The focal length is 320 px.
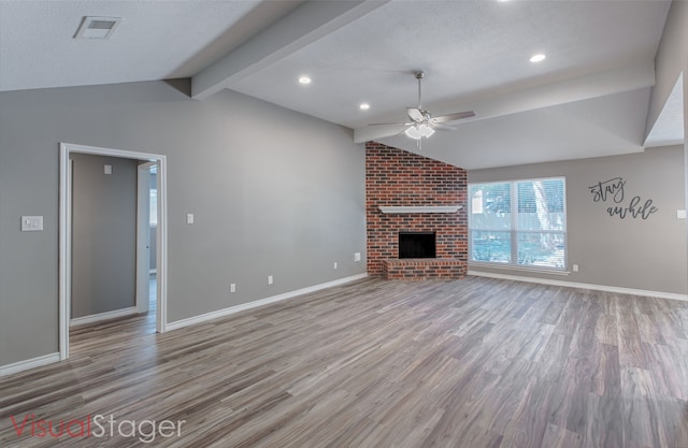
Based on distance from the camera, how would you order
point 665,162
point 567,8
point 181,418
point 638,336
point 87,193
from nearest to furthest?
point 181,418
point 567,8
point 638,336
point 87,193
point 665,162

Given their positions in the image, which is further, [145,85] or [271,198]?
[271,198]

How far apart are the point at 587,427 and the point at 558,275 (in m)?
4.54

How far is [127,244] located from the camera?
4270mm

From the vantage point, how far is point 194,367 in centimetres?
268

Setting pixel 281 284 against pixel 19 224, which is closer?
pixel 19 224

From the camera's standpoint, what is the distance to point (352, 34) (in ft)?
9.24

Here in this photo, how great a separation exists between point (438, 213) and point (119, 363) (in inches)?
226

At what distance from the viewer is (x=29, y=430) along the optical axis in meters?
1.91

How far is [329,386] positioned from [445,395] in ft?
2.76

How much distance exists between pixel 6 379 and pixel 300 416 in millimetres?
2442

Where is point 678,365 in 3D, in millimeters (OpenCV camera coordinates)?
(2784, 1180, 2623)

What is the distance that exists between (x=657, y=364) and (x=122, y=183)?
6069 mm

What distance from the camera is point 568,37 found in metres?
2.84

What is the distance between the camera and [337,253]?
579cm

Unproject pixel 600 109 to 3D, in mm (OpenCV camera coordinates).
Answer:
(3186, -1429, 3920)

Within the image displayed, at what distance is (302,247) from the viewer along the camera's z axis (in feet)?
16.9

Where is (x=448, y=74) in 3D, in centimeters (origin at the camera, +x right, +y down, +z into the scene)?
(119, -169, 357)

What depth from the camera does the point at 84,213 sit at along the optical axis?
12.9ft

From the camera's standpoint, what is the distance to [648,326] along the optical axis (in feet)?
11.7

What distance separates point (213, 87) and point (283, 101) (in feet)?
4.28

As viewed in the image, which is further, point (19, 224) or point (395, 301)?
point (395, 301)

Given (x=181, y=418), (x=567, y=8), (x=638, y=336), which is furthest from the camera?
(x=638, y=336)
